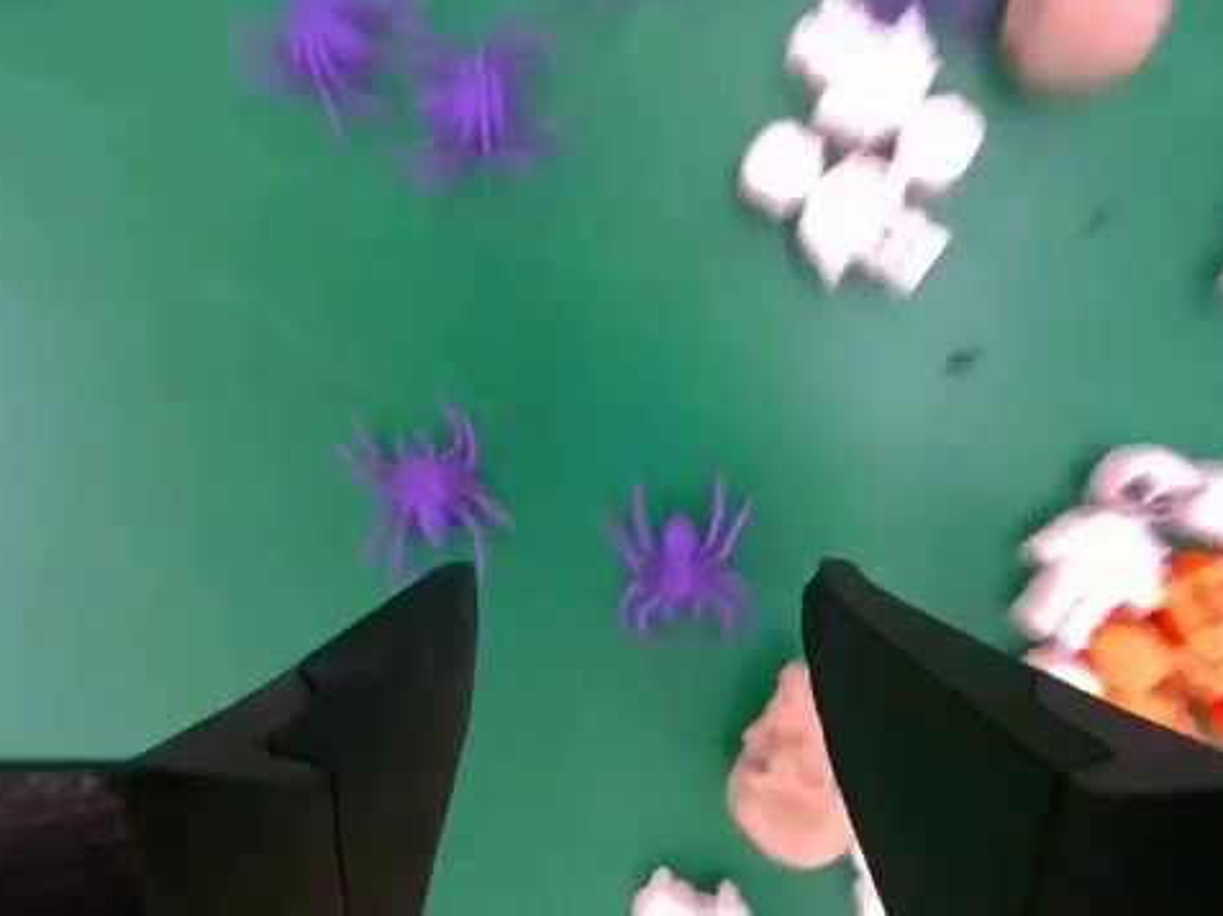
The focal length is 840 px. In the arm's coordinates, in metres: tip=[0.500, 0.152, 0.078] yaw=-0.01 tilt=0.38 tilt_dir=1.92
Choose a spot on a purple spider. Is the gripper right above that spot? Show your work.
Purple spider: pixel (685, 581)
Spot straight below the gripper: (650, 556)
Gap right in the picture ~ 0.007 m
Gap up in the picture ~ -0.004 m
Picture right, in the arm's axes = (cos(yaw), sin(yaw)) = (cos(-0.01), sin(-0.01)) = (1.000, -0.010)
Picture up, in the arm's axes = (-sin(yaw), cos(yaw)) = (0.010, 1.000)
Move = gap right * picture right + gap up * picture up = 0.007 * (1.000, -0.010) + (-0.004) * (0.010, 1.000) = (0.007, -0.004) m
New position = tip + move = (0.500, 0.152) + (0.007, -0.004) = (0.507, 0.148) m
Distance to move = sqrt(0.007**2 + (-0.004)**2) = 0.008 m
Lined up (within 0.02 m)? 0.008 < 0.02, so yes
